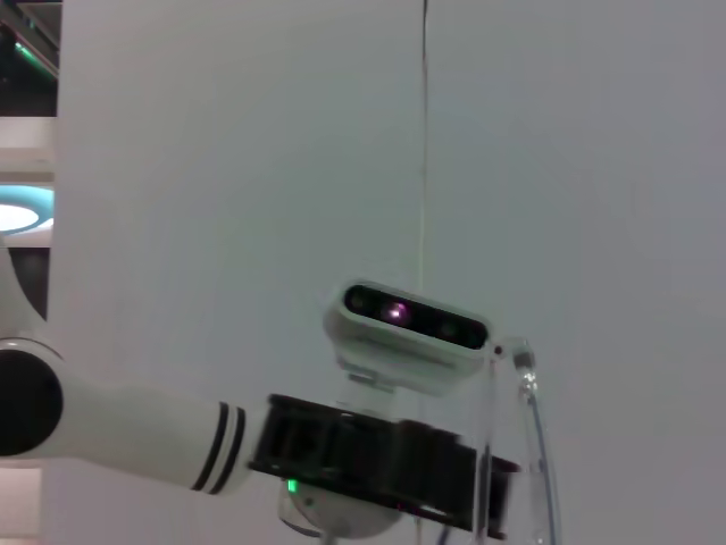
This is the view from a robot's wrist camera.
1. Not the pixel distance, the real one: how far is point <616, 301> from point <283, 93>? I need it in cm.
About 40.7 cm
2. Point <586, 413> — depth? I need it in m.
About 0.692 m
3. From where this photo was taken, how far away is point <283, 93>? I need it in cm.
About 73.3 cm
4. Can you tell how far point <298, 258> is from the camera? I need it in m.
About 0.717 m
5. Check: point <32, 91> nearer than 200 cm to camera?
No
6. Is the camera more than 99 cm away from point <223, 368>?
No
